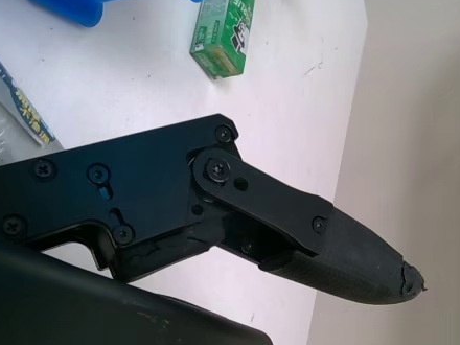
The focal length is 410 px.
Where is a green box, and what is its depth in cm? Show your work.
Location: (227, 8)
Edge pixels: (196, 22), (250, 31)
Span in the image = sqrt((250 - 196)^2 + (31 - 22)^2) = 55 px
Actual span: about 4.0 cm
Depth = focal length * actual span / span in the image = 410 * 4.0 / 55 = 29.8 cm
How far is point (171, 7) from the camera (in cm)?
27.2
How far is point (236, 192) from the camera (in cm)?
8.7
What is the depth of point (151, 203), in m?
0.08
